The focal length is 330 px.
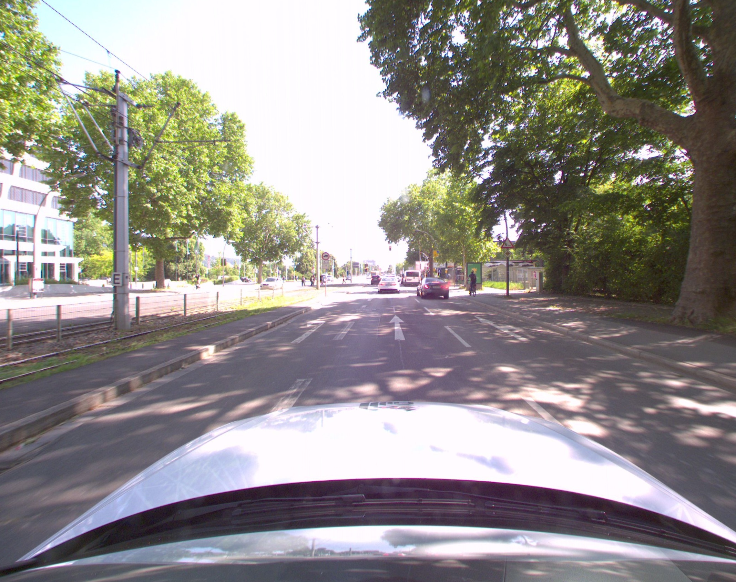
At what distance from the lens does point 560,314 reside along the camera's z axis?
11.2 m

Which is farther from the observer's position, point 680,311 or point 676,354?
point 680,311

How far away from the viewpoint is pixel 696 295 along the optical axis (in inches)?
292

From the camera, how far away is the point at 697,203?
746cm

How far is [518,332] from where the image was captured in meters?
8.72

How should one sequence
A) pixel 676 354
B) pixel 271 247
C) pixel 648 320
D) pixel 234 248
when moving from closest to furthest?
pixel 676 354 < pixel 648 320 < pixel 234 248 < pixel 271 247

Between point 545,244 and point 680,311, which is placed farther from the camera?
point 545,244

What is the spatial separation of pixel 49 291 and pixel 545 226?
38.3 meters

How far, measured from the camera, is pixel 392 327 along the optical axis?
989 centimetres

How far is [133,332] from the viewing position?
10126mm

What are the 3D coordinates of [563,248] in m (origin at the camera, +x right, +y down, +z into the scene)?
(11.72, -2.53, 19.40)

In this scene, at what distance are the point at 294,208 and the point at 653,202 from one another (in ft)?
194

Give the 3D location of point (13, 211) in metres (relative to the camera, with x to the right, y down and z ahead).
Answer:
(-50.34, -11.29, 49.45)

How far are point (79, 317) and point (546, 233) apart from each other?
21859mm

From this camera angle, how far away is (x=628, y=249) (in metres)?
14.2

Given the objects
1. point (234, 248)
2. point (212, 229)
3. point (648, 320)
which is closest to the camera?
point (648, 320)

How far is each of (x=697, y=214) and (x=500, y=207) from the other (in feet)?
42.5

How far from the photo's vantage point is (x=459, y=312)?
1354 centimetres

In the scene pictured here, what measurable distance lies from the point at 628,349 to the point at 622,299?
10675 millimetres

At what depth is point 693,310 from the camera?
7432 mm

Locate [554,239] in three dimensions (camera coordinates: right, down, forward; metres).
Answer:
(11.63, -3.18, 20.15)

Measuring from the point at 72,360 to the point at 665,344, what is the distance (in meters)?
11.5

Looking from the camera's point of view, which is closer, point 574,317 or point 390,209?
point 574,317
